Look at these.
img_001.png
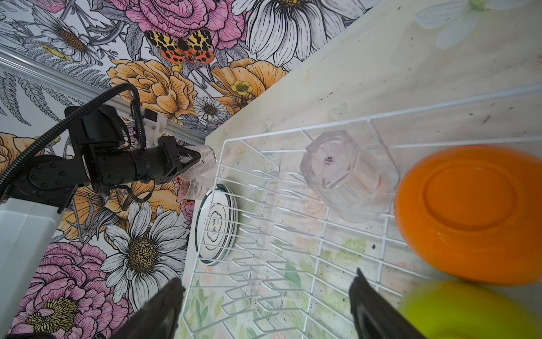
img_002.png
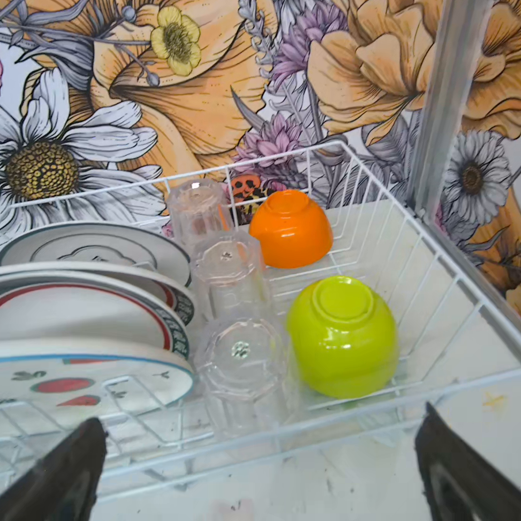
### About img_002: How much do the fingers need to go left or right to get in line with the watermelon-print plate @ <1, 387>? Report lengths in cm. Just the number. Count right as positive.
-17.5

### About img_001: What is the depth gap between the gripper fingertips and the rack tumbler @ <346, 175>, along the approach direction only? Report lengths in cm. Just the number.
10.4

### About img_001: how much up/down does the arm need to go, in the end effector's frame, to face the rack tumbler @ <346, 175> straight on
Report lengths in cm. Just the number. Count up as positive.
0.7

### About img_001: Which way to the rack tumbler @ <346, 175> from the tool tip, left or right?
right

